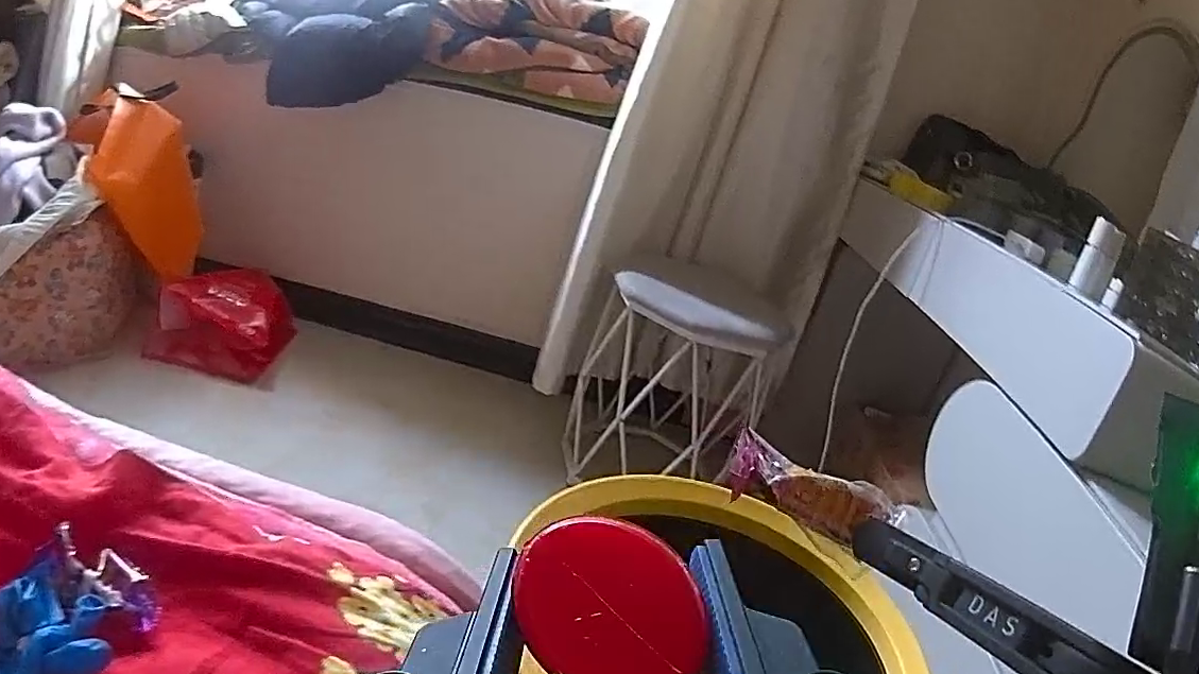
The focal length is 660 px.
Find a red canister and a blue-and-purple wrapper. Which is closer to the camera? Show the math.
Red canister: pixel (609, 626), depth ≈ 9.8 cm
Blue-and-purple wrapper: pixel (60, 632), depth ≈ 18.9 cm
Depths: 9.8 < 18.9
Answer: red canister
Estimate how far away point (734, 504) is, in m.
0.457
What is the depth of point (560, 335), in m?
1.254
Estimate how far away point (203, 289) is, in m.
1.271
